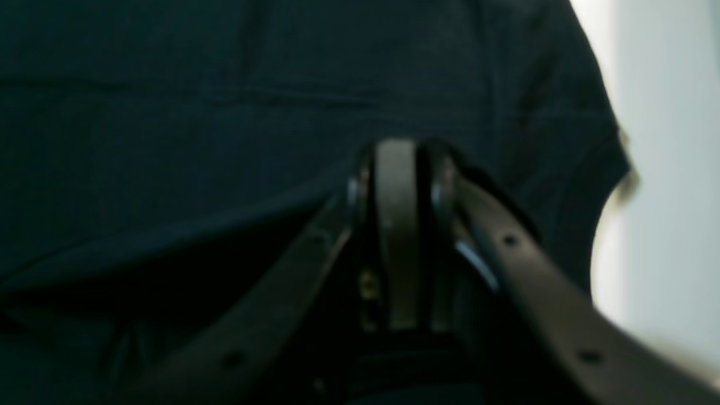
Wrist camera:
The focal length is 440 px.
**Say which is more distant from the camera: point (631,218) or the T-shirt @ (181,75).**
T-shirt @ (181,75)

